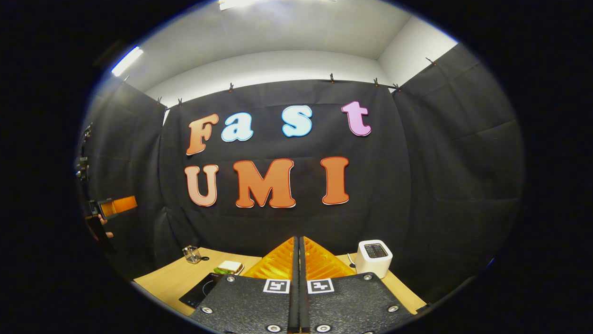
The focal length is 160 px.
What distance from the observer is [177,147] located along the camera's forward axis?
89.6 centimetres

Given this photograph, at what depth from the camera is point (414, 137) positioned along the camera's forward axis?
31.14 inches

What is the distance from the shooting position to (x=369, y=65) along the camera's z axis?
1.192m

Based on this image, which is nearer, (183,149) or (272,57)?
(183,149)

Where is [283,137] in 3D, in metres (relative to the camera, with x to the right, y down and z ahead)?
(-0.075, -0.195, 0.868)

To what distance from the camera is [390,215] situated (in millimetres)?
762

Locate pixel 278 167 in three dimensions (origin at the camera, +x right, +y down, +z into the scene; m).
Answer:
(-0.099, 0.000, 0.831)

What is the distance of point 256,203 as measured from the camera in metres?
0.800

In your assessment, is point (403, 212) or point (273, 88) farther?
point (273, 88)

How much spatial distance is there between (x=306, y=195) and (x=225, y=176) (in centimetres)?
49.2

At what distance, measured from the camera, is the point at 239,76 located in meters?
1.182

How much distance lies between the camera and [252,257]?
0.700 meters

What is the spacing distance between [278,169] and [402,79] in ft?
5.145

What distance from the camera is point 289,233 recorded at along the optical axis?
79.4 centimetres

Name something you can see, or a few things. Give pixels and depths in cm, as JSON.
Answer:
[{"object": "white toaster", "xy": [374, 257], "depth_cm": 40.6}]

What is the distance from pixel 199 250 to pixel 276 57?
2061mm

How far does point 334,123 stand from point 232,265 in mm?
1063
